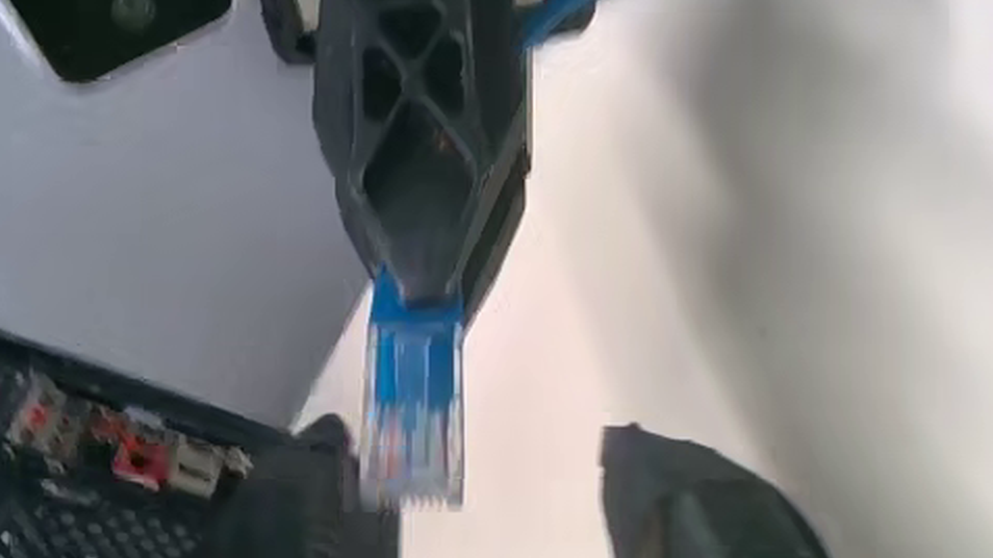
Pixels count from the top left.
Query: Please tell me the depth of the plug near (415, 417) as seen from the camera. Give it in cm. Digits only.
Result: 8.9
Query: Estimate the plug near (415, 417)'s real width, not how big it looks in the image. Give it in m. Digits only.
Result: 0.011
